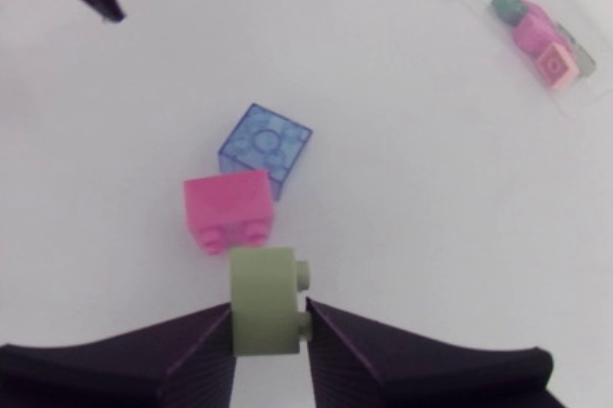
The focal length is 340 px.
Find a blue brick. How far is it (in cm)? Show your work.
Location: (269, 138)
Edges: (232, 133), (293, 164)
Span in the image = √((293 − 232)² + (164 − 133)²) = 68 px
True span ≈ 3.0 cm
Distance = focal length × true span ÷ span in the image = 340 × 3.0 ÷ 68 = 15.0 cm
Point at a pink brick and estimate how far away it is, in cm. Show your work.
Location: (229, 205)
Edges: (188, 219), (273, 205)
Span in the image = √((273 − 188)² + (219 − 205)²) = 86 px
True span ≈ 3.1 cm
Distance = focal length × true span ÷ span in the image = 340 × 3.1 ÷ 86 = 12.3 cm
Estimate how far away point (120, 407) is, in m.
0.04
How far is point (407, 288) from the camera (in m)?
0.15
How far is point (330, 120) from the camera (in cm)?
17.2
